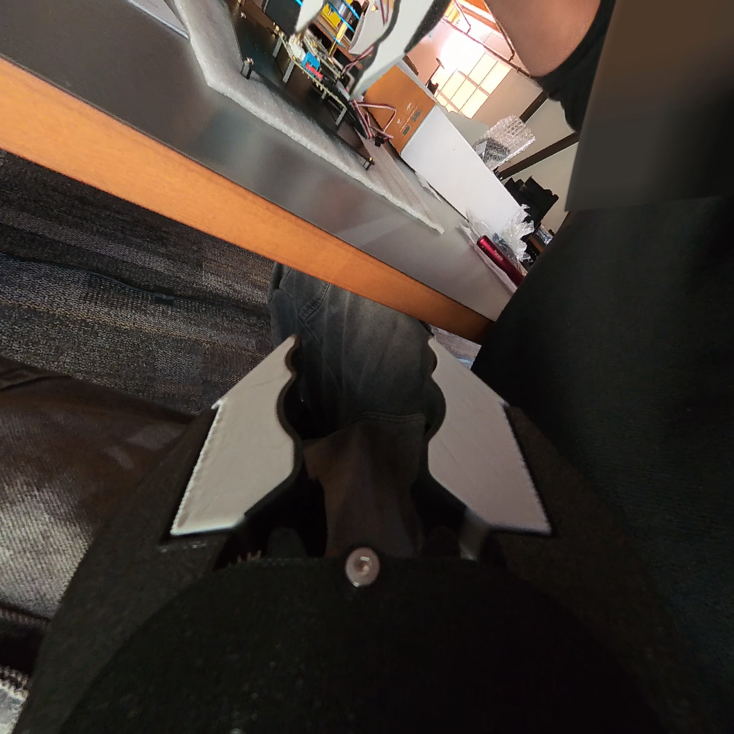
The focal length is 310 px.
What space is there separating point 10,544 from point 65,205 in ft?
3.754

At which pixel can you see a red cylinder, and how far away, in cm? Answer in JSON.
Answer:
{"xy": [500, 258], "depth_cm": 52.8}

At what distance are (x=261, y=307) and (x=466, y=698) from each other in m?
1.215

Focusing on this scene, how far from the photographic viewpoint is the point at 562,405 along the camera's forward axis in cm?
18.3

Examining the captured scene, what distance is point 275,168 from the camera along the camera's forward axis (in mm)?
179

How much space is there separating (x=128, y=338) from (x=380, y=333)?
78.5cm

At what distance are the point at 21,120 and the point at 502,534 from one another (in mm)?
195

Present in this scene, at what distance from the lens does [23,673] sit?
0.116m

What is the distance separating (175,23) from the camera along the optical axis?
8.02 inches

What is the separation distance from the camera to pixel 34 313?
0.678 m

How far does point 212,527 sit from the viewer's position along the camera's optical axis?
0.061 metres

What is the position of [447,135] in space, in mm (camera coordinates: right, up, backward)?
(134, 387, -513)

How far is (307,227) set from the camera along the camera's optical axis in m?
0.170

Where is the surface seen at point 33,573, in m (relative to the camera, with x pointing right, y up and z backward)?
(-0.143, -0.088, -0.132)

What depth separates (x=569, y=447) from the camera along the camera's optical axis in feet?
0.566

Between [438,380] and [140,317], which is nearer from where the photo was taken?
[438,380]

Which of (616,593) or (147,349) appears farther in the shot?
(147,349)

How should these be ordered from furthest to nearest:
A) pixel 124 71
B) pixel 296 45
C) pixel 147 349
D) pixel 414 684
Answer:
pixel 147 349 → pixel 296 45 → pixel 124 71 → pixel 414 684
